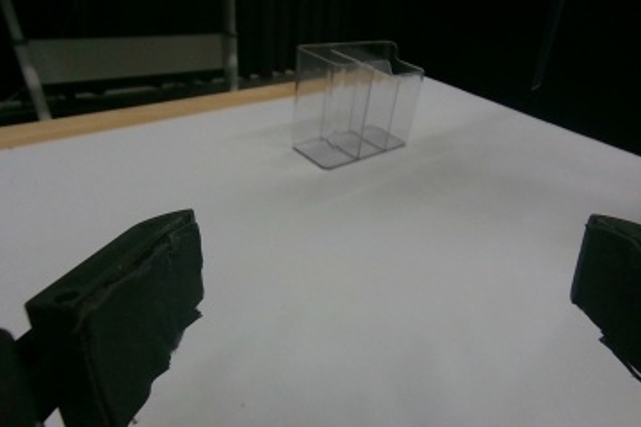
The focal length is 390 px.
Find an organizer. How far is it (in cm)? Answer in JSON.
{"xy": [357, 100], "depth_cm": 35.6}
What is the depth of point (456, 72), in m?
1.132
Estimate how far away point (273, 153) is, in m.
0.392
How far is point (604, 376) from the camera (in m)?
0.226
